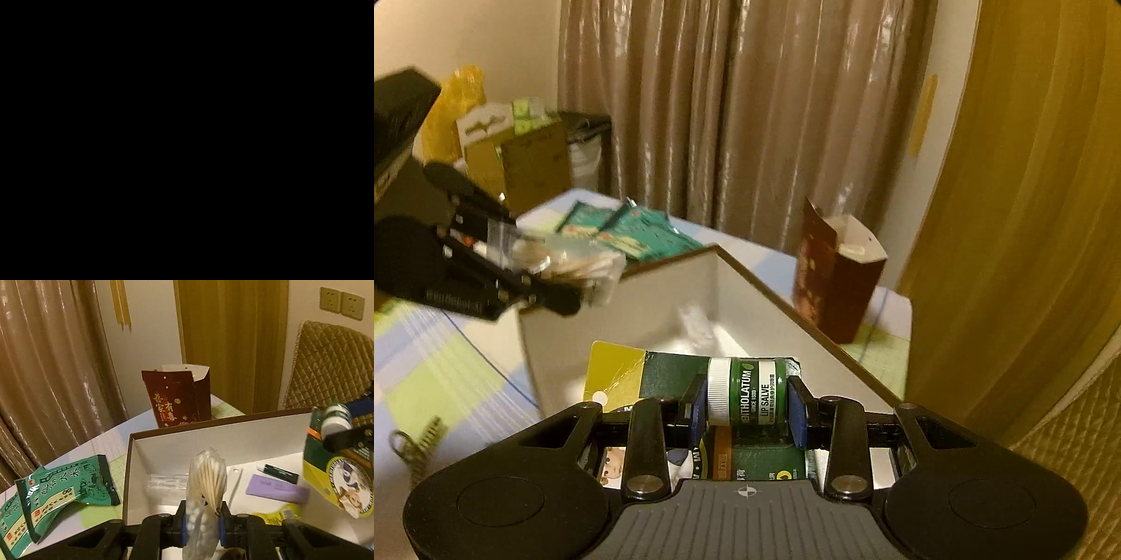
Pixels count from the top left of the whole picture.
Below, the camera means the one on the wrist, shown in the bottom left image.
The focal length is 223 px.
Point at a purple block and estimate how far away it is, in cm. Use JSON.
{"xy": [277, 490], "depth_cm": 37.9}
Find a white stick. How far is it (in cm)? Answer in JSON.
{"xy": [236, 479], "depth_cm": 43.3}
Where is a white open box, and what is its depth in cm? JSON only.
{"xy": [155, 453], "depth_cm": 38.0}
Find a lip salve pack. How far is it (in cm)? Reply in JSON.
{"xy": [340, 471], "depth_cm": 15.1}
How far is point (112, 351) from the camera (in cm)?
112.3
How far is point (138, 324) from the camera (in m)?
0.70
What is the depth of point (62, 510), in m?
0.39
